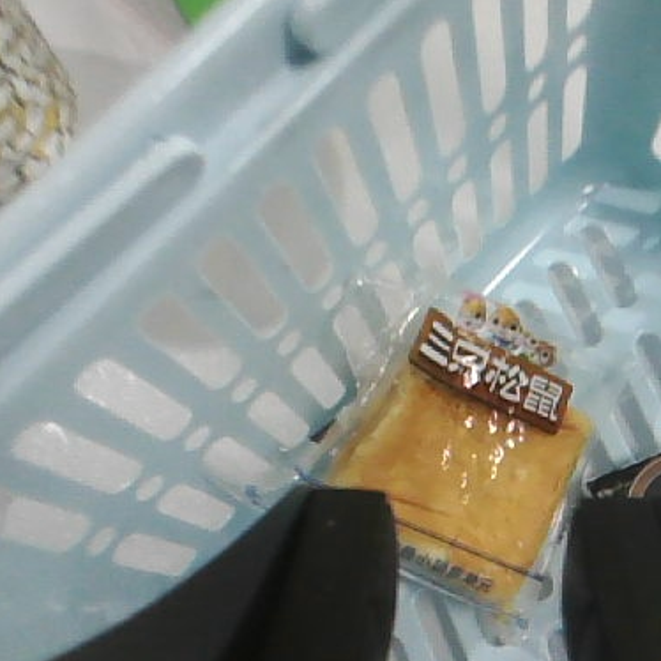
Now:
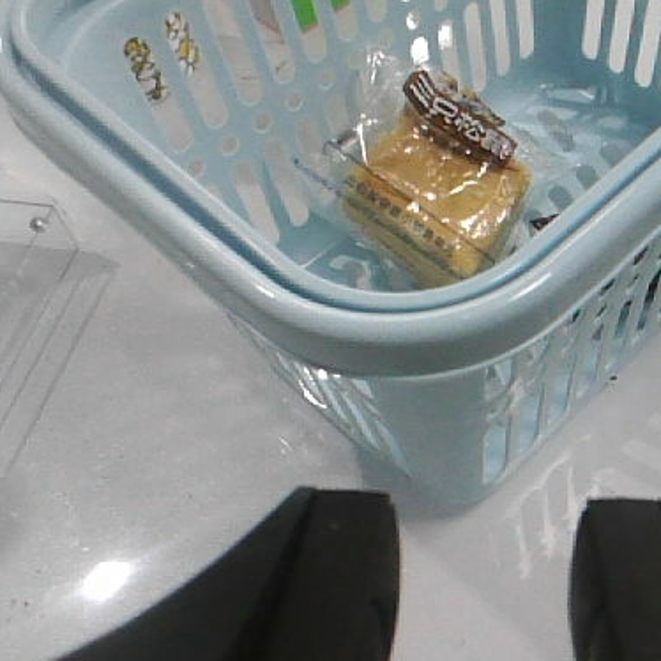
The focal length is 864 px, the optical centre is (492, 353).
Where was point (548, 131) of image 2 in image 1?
[596, 265]
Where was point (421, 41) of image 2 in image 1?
[427, 225]
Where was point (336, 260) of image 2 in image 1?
hidden
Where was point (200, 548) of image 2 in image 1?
out of view
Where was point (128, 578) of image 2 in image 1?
out of view
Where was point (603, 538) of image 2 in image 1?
on the gripper
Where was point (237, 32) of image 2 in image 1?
[138, 381]
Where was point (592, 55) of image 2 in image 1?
out of view
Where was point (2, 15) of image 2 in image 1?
out of view
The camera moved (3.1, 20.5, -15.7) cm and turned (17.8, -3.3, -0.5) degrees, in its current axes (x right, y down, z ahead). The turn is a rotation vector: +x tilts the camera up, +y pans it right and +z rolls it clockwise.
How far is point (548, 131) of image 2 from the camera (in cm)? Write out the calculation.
Same point in image 1: (596, 265)
Lens distortion: small
With the camera's turn undone = (596, 265) rotated by (-17.8, 3.3, 0.5) degrees = (649, 538)
Parallax in y = 538 − 131 = 407 px
Pixels from centre = 538 − 353 = 185 px
Depth = (focal length × move down − pixels from centre × move ahead) / parallax = (864 × 20.5 − 185 × (-15.7)) / 407 = (17712 − (-2904.5)) / 407 = 20616.5 / 407 = 50.7 cm
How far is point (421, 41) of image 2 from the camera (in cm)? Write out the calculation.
Same point in image 1: (427, 225)
Lens distortion: small
With the camera's turn undone = (427, 225) rotated by (-17.8, 3.3, 0.5) degrees = (477, 495)
Parallax in y = 495 − 41 = 454 px
Pixels from centre = 495 − 353 = 142 px
Depth = (focal length × move down − pixels from centre × move ahead) / parallax = (864 × 20.5 − 142 × (-15.7)) / 454 = (17712 − (-2229.4)) / 454 = 19941.4 / 454 = 43.9 cm
